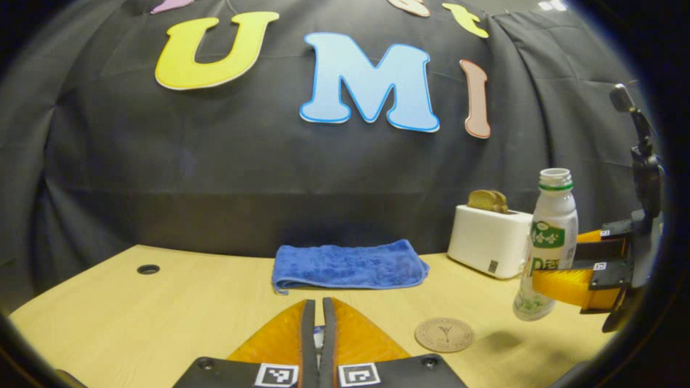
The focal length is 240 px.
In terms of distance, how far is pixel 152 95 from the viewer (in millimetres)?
400

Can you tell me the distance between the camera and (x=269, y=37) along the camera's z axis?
19.58 inches

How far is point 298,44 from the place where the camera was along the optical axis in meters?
0.525

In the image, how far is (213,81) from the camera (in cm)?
45.8

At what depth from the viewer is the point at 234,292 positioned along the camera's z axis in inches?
14.63

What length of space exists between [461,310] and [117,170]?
0.891 metres

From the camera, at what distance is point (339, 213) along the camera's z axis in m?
0.590

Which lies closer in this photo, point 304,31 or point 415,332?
point 415,332

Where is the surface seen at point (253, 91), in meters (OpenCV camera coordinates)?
(-0.226, -0.300, 0.504)

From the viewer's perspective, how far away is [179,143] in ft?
1.497

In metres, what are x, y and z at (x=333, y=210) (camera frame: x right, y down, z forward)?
(-0.029, 0.048, 0.584)

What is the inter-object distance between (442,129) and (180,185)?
0.750 m

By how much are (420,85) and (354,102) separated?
0.228 metres

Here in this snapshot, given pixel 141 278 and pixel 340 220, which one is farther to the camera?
pixel 340 220

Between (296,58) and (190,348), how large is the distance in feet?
2.471

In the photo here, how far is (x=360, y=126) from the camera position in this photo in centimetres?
58.1

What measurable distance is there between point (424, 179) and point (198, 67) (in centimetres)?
72.6

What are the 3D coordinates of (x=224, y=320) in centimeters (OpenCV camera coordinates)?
(-18.3, 23.0, 27.8)

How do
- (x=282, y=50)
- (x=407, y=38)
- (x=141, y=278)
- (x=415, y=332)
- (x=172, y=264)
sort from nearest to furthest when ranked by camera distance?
(x=415, y=332) → (x=141, y=278) → (x=172, y=264) → (x=282, y=50) → (x=407, y=38)

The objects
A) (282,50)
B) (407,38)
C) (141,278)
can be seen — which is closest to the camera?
(141,278)

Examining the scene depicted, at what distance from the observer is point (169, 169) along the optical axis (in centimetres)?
45.5

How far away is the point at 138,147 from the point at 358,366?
2.214 ft
